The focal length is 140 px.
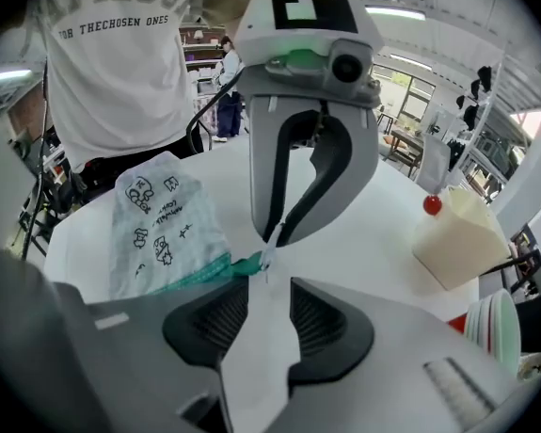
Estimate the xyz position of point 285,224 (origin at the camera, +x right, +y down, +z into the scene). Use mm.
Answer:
(11, 6, 105)

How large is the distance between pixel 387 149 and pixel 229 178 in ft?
10.15

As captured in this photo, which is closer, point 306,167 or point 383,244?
point 383,244

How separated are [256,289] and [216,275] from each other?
0.126ft

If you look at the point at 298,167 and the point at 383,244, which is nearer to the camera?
the point at 383,244

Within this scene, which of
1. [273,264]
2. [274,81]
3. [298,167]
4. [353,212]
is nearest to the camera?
[274,81]

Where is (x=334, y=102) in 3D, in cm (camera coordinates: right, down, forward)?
(5.3, -9.4, 9.0)

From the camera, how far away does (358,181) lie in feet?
0.32

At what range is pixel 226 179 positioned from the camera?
0.22m

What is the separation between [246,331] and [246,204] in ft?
0.46

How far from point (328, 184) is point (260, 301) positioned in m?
0.11

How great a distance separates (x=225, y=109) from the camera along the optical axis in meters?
1.90

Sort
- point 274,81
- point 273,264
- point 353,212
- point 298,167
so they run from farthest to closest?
point 298,167
point 353,212
point 273,264
point 274,81

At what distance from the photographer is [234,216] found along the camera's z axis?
17.2cm

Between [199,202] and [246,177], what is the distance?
0.354 feet

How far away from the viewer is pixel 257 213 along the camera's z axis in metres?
0.11

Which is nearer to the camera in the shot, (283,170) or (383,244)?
(283,170)

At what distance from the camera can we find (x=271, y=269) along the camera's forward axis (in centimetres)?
13.3

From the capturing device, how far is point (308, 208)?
99 millimetres

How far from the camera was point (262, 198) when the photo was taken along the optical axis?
0.10m

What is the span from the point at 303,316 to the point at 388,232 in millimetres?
184

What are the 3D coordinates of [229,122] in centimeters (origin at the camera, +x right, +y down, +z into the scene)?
(-70.5, -157.5, 205.6)

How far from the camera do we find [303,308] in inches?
2.84
